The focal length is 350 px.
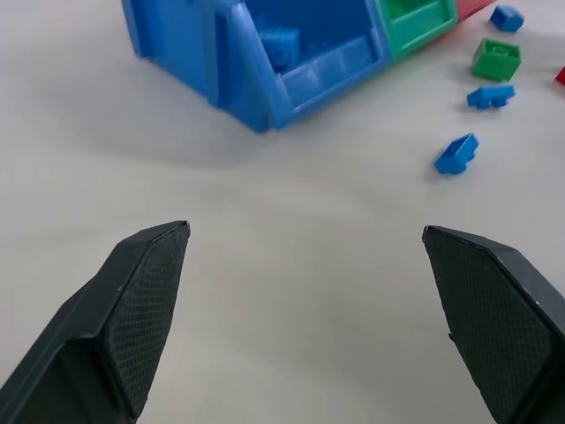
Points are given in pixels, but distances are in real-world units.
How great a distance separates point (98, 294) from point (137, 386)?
0.066ft

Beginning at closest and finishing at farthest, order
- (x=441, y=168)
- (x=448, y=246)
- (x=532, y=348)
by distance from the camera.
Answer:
(x=532, y=348) → (x=448, y=246) → (x=441, y=168)

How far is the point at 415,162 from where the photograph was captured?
238mm

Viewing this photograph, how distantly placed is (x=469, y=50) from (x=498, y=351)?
1.243ft

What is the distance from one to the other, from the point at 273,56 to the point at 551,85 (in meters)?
0.28

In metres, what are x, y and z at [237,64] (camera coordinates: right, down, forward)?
(-0.026, -0.088, 0.202)

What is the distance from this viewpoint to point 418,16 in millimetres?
287

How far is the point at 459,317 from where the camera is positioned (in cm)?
8.2

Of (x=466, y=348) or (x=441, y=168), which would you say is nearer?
(x=466, y=348)

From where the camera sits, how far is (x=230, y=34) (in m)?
0.19

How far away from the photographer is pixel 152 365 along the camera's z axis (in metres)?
0.07

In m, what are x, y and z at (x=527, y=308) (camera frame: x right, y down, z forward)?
(0.044, 0.017, 0.061)

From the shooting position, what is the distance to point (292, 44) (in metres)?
0.20

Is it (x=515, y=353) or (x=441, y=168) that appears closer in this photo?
(x=515, y=353)

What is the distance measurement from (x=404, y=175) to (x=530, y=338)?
0.590 feet

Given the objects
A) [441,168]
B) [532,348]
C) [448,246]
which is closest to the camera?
[532,348]

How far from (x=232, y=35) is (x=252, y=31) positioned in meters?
0.01

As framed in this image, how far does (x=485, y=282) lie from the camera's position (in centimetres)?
7.2

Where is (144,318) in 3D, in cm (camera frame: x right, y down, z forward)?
(-2.8, 2.1, 6.9)

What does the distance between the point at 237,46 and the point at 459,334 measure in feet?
0.59

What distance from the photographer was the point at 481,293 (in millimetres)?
73

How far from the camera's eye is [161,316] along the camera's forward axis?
7.8 centimetres

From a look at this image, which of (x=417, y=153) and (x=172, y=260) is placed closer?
(x=172, y=260)
